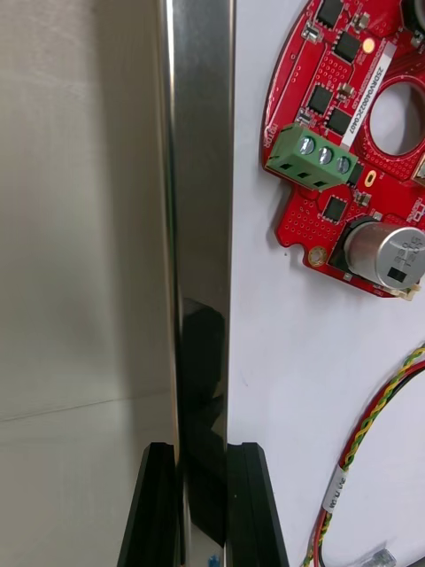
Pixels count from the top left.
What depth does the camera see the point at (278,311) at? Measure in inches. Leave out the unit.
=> 5
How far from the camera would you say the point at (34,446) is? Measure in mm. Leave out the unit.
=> 113
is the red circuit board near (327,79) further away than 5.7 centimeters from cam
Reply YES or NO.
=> YES
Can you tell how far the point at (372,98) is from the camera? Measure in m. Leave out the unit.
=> 0.11
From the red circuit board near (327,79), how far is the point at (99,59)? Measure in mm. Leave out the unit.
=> 65
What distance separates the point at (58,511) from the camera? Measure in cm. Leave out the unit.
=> 13
